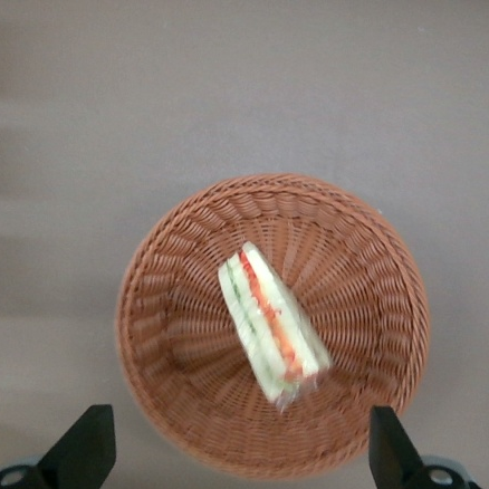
The sandwich measures 2 inches across.
Along the camera's viewing axis, the sandwich is 13 inches out.
From the sandwich at [288, 356] to the basket at [347, 267] it is 5 inches.
The basket appears at a camera distance of 17 inches.
